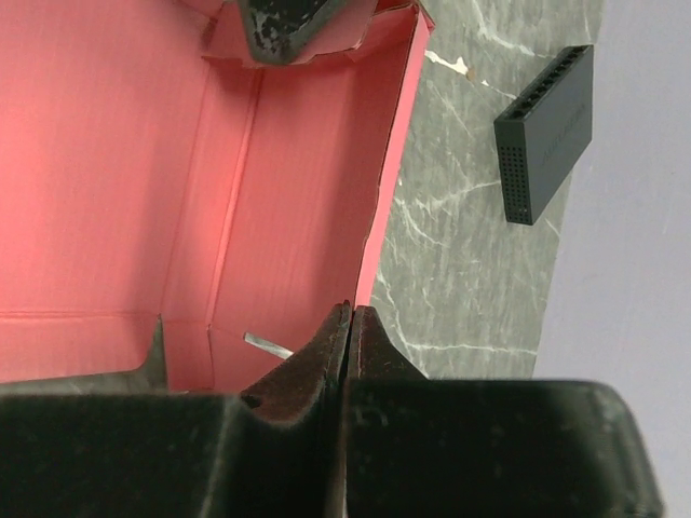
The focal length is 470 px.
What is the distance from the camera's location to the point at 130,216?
0.565 feet

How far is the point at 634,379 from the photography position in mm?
508

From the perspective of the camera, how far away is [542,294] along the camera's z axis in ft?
1.78

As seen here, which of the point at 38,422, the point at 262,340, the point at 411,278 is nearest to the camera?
the point at 38,422

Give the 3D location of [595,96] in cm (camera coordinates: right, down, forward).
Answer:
(28.7, -18.6, 51.7)

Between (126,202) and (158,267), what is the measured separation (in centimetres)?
2.7

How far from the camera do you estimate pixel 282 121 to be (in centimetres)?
17.7

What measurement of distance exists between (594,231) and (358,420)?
576 mm

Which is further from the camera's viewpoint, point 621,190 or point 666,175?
point 621,190

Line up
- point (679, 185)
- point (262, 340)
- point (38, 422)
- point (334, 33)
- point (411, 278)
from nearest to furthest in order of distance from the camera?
point (38, 422)
point (334, 33)
point (262, 340)
point (411, 278)
point (679, 185)

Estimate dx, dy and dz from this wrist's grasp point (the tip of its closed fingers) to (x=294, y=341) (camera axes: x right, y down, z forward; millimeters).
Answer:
(-21, 11, 15)

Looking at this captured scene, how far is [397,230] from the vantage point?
300 mm

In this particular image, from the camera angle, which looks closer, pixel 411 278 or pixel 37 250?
pixel 37 250

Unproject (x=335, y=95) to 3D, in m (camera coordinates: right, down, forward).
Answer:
(-0.003, -0.056, 0.162)

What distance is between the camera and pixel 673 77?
0.46m

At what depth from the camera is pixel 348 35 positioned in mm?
139

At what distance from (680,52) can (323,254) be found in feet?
1.67

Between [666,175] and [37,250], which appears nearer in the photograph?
[37,250]

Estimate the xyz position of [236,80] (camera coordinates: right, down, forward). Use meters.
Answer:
(-0.042, -0.070, 0.185)

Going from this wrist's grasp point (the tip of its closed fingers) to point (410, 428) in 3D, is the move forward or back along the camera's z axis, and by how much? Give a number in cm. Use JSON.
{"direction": "back", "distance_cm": 11.8}

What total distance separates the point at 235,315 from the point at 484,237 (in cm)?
26.8

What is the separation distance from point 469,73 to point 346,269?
234 mm

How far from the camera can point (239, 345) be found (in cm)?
18.1

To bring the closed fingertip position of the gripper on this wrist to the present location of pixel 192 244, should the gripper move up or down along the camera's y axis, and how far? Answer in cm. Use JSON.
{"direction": "up", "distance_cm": 2.4}

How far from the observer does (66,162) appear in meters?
0.15

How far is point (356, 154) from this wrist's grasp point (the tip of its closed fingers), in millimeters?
52
